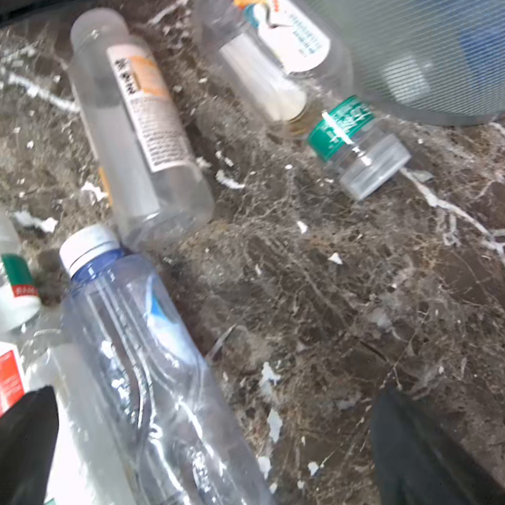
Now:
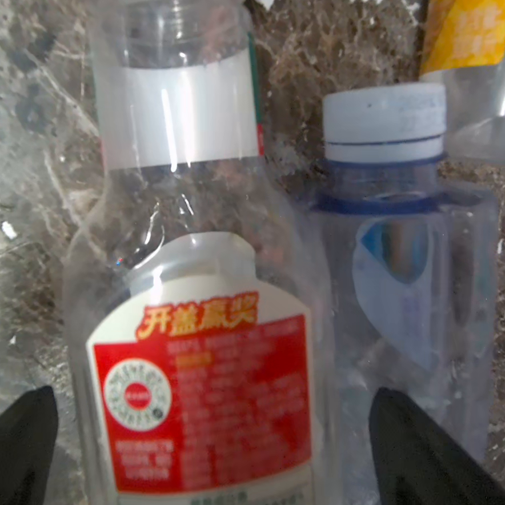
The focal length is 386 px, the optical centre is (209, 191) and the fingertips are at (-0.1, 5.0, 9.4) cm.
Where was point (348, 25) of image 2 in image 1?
[95, 214]
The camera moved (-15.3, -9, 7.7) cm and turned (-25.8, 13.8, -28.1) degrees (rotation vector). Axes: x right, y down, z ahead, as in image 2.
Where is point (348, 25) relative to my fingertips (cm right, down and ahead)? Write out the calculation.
Same point in image 1: (95, 214)
Lens distortion: small
Without the rotation = (95, 214) rotated by (25.8, -13.8, 28.1) degrees = (17, -70)
Parallax in x = 17 - 348 = -331 px
Pixels from centre = 17 - 209 = -192 px
Depth = (focal length * move right - pixels from centre * move ahead) / parallax = (386 * (-15.3) - (-192) * 7.7) / (-331) = (-5905.8 - (-1478.4)) / (-331) = -4427.4 / (-331) = 13.4 cm
Right of the camera ~ 4.8 cm
Down from the camera ~ -5.4 cm
From the fingertips = (right, down, depth) - fingertips = (4.8, -5.4, 13.4) - (-0.1, 5.0, 9.4) = (4.9, -10.4, 4.0) cm
If I closed now, would that point be between the fingertips? no
